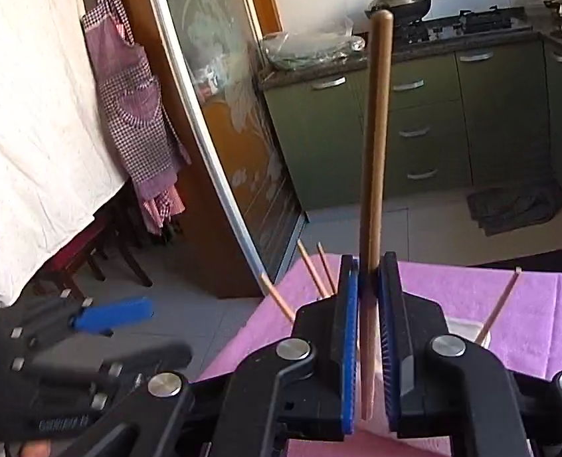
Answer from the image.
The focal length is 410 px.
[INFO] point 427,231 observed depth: 1.79 m
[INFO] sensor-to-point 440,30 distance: 1.56 m
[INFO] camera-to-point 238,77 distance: 1.65 m
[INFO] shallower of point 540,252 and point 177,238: point 540,252
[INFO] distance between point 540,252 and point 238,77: 1.45 m
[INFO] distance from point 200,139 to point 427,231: 1.09 m
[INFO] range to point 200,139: 1.35 m
